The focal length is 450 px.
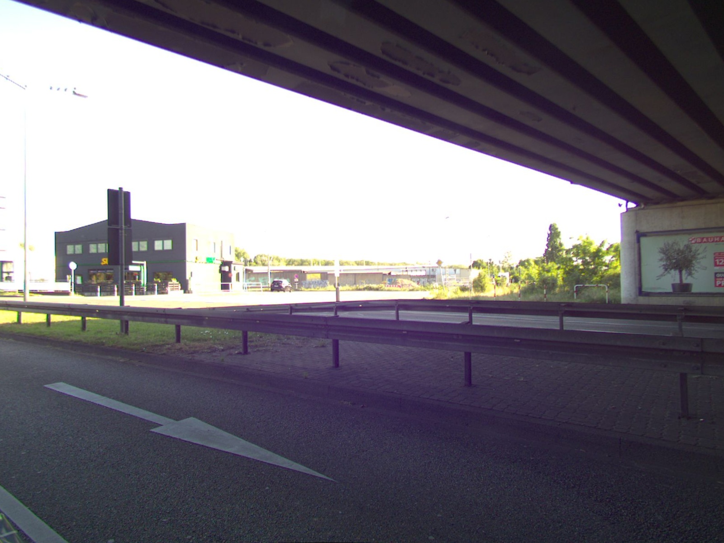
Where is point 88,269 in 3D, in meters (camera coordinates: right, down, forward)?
(-31.10, -0.26, 49.10)

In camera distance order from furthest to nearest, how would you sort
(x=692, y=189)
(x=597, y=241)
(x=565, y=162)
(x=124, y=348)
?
(x=597, y=241)
(x=692, y=189)
(x=565, y=162)
(x=124, y=348)

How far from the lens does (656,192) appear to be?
20189mm

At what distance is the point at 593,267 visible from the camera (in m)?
51.3

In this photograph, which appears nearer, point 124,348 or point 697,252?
point 124,348

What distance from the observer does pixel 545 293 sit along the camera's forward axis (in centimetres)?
2540

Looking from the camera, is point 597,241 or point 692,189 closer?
point 692,189

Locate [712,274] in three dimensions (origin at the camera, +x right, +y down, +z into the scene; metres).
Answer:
(14.92, 0.12, 20.50)

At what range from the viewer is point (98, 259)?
49.3 metres

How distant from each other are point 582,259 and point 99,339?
51.7 meters

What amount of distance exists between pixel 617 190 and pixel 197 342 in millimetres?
18124

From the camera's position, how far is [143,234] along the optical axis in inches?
1882

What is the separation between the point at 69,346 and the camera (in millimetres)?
9271

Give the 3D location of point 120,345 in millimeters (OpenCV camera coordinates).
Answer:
(-4877, 1443, 8750)

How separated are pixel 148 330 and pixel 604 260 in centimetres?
4922

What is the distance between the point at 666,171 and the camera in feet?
60.4

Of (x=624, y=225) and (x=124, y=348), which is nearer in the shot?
(x=124, y=348)

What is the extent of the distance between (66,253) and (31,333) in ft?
156

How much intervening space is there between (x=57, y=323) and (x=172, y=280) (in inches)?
1254

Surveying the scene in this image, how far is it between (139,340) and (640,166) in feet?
52.6

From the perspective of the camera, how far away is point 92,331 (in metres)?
11.4

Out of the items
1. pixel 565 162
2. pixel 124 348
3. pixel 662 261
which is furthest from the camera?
pixel 662 261

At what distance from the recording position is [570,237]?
53595 mm
